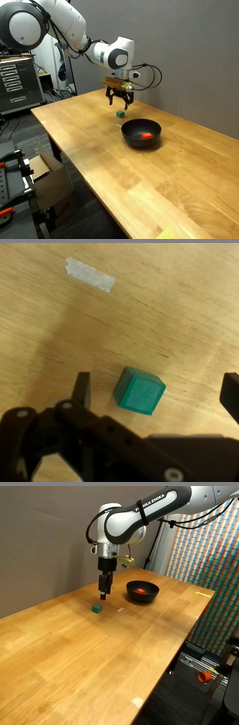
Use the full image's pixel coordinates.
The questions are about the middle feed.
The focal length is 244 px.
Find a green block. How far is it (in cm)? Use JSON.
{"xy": [140, 392], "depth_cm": 22.0}
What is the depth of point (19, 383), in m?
0.218
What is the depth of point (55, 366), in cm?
22.0
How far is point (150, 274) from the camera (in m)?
0.208
